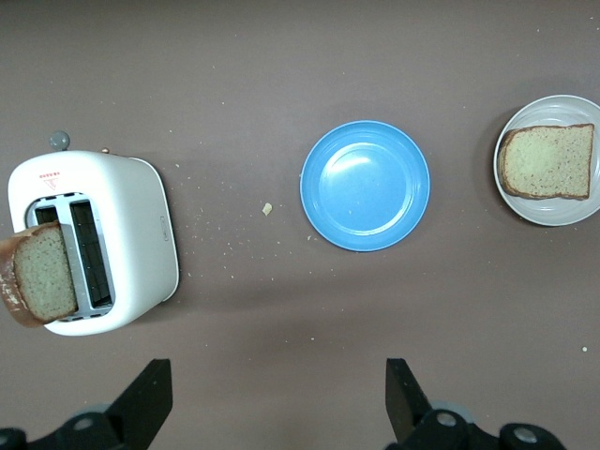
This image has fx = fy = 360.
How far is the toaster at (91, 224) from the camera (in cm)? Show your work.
True size ≈ 21.6 cm
Opposite edges: (77, 150), (113, 329)
Apparent size = √((113 - 77)² + (329 - 150)²) = 183 px
Distance from the camera = focal length · true size / apparent size = 360 · 21.6 / 183 = 42.5 cm
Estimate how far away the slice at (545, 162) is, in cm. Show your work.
True size ≈ 11.0 cm
Opposite edges: (545, 198), (546, 126)
Apparent size = √((546 - 545)² + (198 - 126)²) = 72 px
Distance from the camera = focal length · true size / apparent size = 360 · 11.0 / 72 = 55.0 cm
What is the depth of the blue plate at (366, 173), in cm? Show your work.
True size ≈ 19.9 cm
Opposite edges: (365, 121), (365, 250)
Apparent size = 250 - 121 = 129 px
Distance from the camera = focal length · true size / apparent size = 360 · 19.9 / 129 = 55.5 cm
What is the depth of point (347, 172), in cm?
56.8
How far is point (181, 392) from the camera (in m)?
0.609
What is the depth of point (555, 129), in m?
0.552
